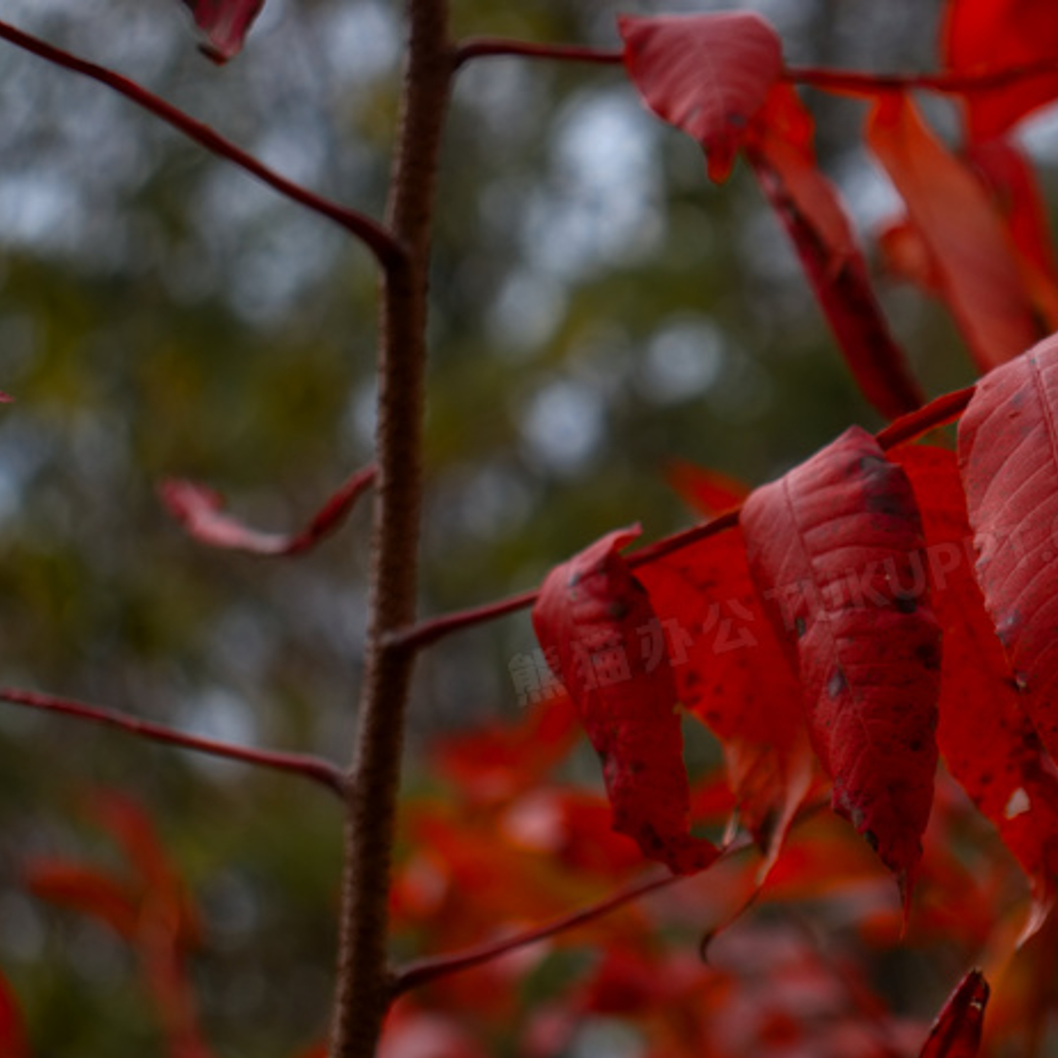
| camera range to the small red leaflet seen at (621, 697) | 34.4 centimetres |
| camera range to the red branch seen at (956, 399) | 33.5 centimetres |
